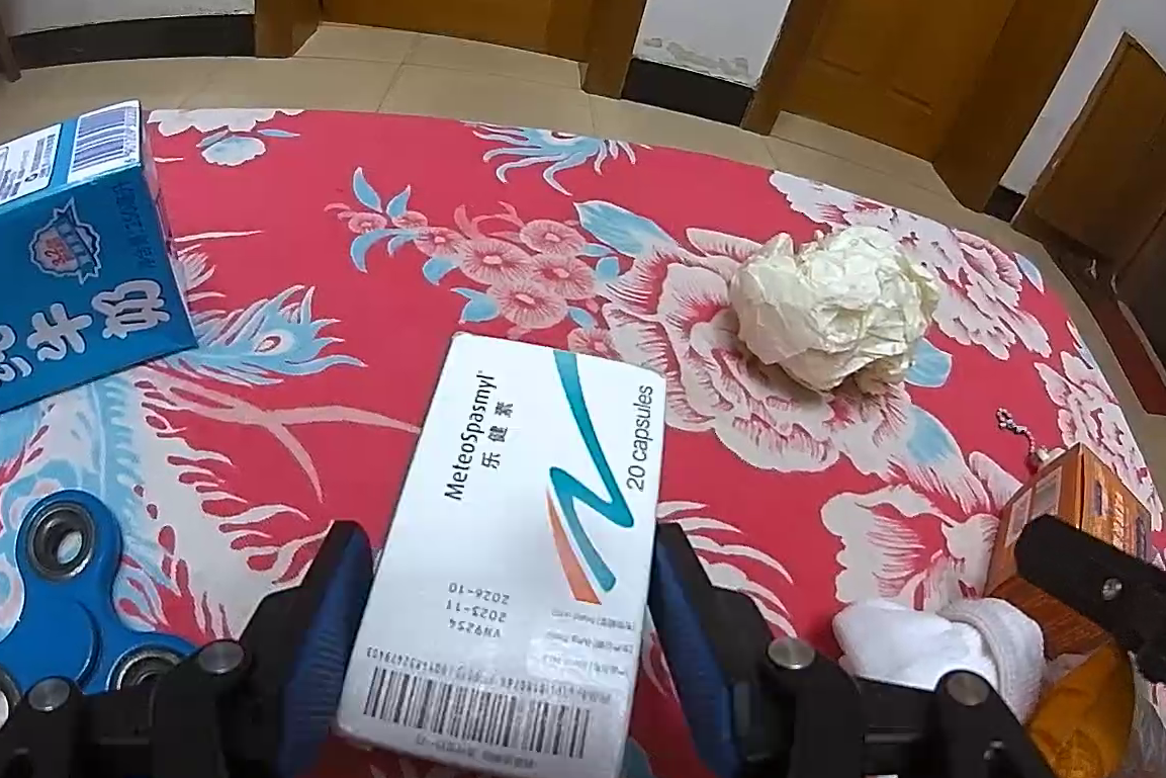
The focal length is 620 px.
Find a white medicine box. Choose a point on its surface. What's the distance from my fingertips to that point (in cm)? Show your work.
Where the fingertips would meet: at (512, 538), depth: about 13.1 cm
White medicine box: at (521, 556), depth: about 10.9 cm
Ahead = object depth - fingertip depth = 10.9 - 13.1 = -2.2 cm
Right of the fingertips: about 0.2 cm
Down from the fingertips: about -0.2 cm
Total distance = sqrt(ahead^2 + right^2 + down^2) = sqrt((-2.2)^2 + 0.2^2 + (-0.2)^2) = 2.2 cm
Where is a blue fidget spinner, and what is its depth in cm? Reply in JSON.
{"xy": [56, 627], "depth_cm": 9.9}
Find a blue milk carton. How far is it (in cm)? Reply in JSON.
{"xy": [5, 283], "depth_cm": 11.4}
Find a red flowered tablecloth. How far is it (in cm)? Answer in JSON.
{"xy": [319, 273], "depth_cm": 18.9}
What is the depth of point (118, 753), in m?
0.058
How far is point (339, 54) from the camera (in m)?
1.469
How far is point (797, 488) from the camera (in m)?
0.165
